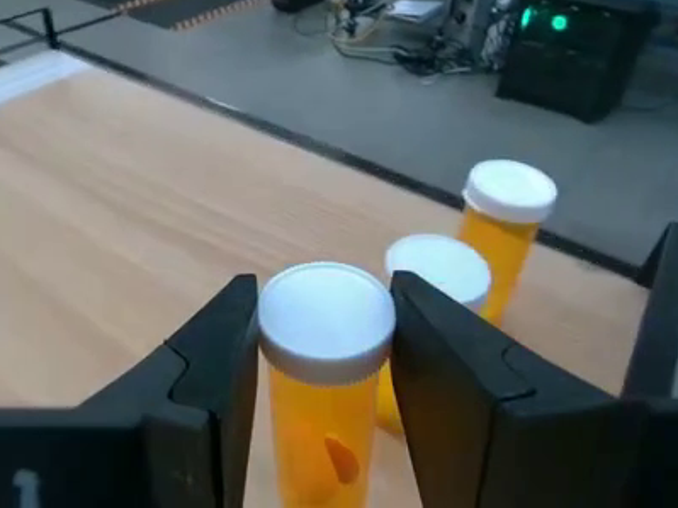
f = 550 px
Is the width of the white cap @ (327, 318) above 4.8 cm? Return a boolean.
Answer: false
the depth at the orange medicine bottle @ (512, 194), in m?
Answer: 0.172 m
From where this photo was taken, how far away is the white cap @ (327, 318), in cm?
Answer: 9.4 cm
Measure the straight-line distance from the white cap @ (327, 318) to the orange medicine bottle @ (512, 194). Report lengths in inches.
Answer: 4.1 in
